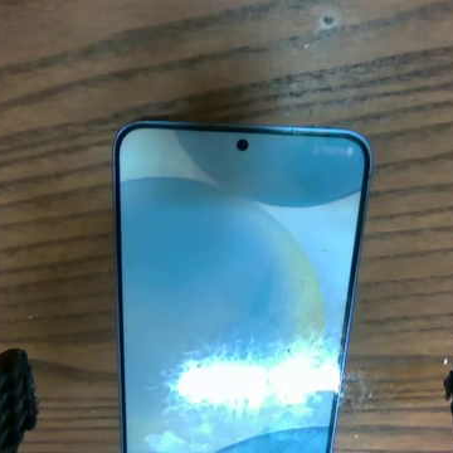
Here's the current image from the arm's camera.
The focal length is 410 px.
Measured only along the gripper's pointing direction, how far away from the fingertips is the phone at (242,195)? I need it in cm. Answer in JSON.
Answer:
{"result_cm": 4.3}
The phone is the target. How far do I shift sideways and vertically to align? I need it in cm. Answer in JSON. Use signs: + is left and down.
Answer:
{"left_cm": -0.4, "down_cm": -2.7}
